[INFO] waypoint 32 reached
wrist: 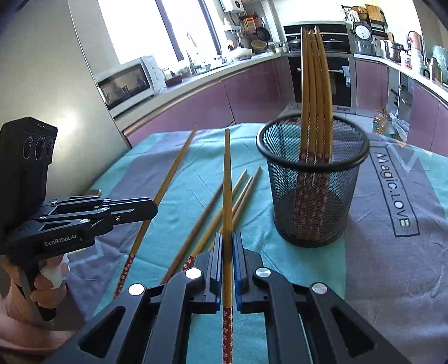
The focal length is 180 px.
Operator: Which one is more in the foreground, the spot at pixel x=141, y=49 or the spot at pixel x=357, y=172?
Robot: the spot at pixel x=357, y=172
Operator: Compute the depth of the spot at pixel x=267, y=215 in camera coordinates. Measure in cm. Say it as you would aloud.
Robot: nineteen centimetres
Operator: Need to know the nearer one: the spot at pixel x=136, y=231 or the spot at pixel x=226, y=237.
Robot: the spot at pixel x=226, y=237
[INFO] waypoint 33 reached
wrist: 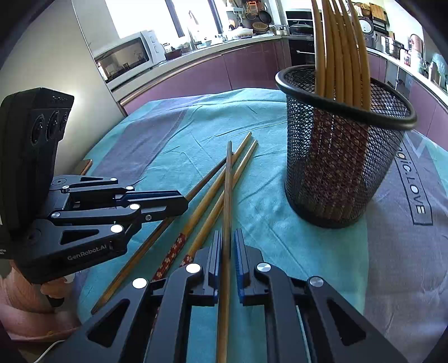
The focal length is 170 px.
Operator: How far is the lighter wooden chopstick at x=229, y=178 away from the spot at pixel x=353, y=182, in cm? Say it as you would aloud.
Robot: ten centimetres
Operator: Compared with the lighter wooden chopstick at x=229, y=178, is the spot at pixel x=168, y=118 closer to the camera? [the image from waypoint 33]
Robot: no
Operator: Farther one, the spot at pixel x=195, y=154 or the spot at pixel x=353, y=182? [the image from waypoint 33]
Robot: the spot at pixel x=195, y=154
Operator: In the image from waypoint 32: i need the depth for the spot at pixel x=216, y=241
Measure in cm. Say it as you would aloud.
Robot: eleven centimetres
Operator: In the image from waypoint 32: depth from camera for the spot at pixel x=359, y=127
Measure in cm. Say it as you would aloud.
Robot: eleven centimetres
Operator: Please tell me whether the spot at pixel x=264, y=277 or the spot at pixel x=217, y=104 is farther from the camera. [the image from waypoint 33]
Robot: the spot at pixel x=217, y=104
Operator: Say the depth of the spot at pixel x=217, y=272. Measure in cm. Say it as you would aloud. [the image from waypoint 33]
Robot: eight centimetres
